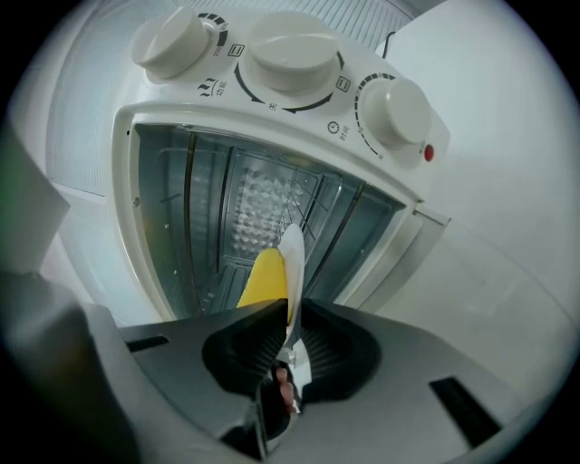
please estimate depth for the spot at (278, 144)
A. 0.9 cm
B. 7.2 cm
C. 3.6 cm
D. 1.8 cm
B
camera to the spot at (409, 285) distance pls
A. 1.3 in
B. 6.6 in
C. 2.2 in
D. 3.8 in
D
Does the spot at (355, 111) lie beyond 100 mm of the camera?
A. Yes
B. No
B
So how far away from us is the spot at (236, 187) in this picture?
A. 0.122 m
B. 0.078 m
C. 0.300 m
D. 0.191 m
C
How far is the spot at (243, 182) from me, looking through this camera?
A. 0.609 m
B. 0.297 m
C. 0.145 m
B
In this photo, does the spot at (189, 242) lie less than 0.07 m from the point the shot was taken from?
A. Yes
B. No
B
